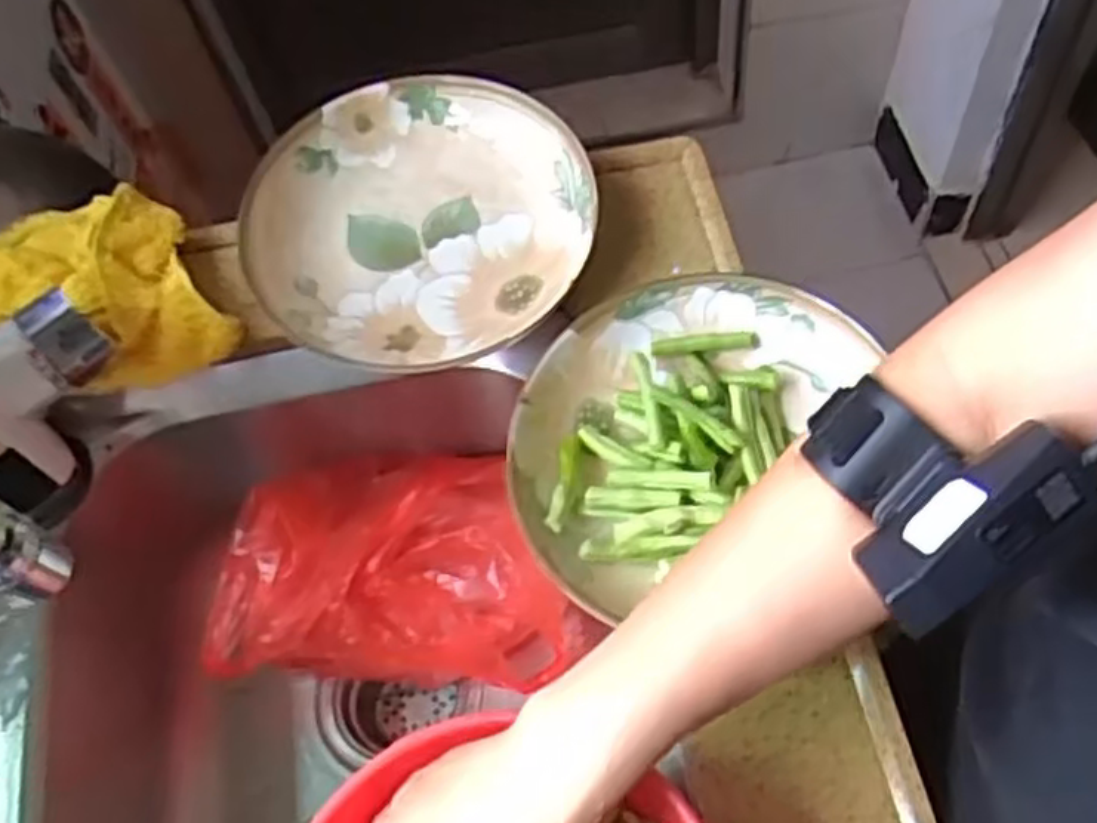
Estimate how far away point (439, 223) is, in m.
0.55
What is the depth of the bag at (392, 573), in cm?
63.2
